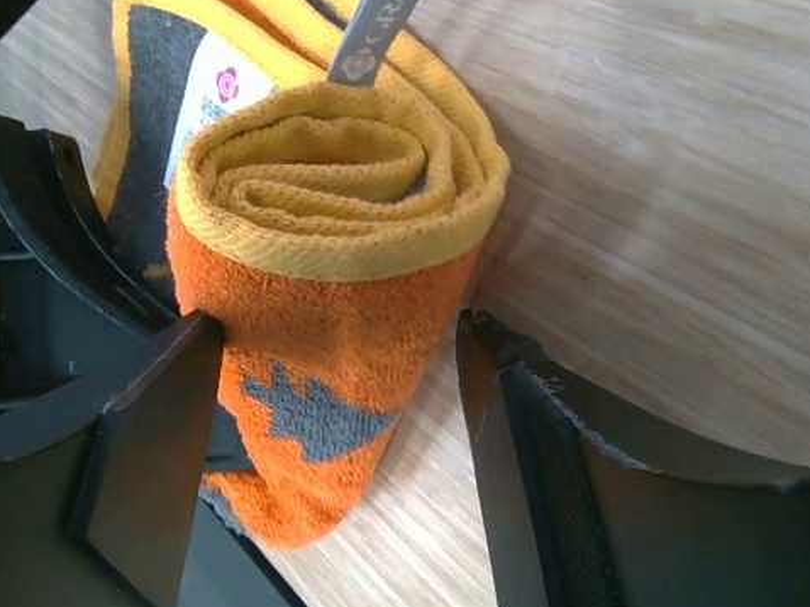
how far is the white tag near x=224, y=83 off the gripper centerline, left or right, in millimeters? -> 30 mm left
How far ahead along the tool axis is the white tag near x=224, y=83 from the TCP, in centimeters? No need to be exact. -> 6 cm
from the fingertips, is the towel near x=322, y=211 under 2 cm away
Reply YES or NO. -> NO
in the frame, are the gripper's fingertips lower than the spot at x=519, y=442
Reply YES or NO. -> NO
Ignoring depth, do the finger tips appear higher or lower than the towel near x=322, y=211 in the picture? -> lower
